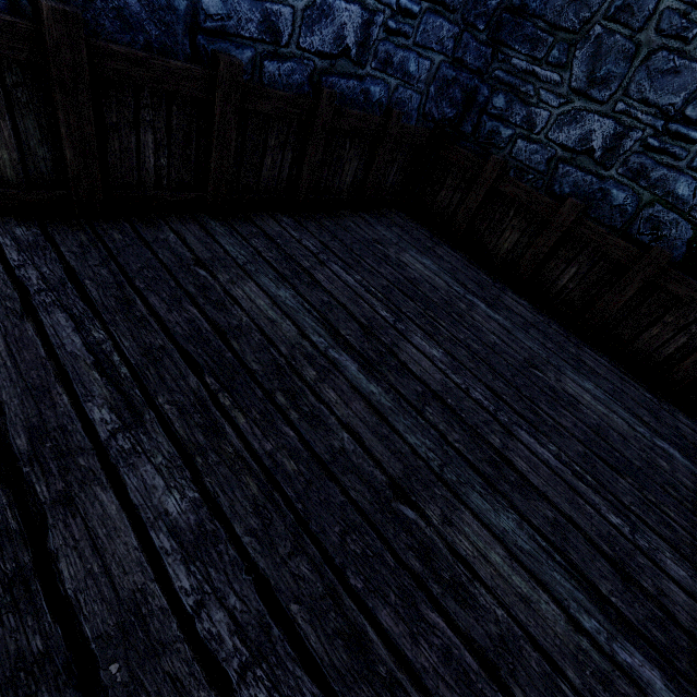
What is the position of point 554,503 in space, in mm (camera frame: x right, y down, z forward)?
(1206, 906, 2041)

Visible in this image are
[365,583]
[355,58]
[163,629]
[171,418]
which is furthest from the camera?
[355,58]

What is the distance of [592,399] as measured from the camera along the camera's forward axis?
9.93 ft

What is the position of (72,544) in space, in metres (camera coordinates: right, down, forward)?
(-0.92, 0.66, 1.17)

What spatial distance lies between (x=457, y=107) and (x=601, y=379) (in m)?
3.53

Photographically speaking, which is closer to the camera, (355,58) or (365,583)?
(365,583)

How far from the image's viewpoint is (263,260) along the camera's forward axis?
281 cm

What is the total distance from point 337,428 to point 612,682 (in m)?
1.56

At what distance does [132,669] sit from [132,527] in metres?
0.41

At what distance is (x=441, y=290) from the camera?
355cm

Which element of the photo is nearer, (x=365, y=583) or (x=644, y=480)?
(x=365, y=583)

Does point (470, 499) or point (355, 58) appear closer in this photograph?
point (470, 499)

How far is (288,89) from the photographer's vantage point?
9.42 ft

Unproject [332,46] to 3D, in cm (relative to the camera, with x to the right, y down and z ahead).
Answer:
(-13, -248, 287)

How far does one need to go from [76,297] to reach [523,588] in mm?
2685

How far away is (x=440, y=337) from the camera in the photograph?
2890 millimetres

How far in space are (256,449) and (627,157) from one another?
4514 mm

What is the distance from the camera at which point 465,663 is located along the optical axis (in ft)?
4.30

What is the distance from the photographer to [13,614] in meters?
1.01

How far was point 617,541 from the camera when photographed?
1991mm

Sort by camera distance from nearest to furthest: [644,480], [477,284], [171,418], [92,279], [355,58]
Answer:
[171,418] → [92,279] → [644,480] → [355,58] → [477,284]

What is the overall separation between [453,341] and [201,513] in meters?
2.23

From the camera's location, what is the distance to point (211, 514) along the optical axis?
1.38m
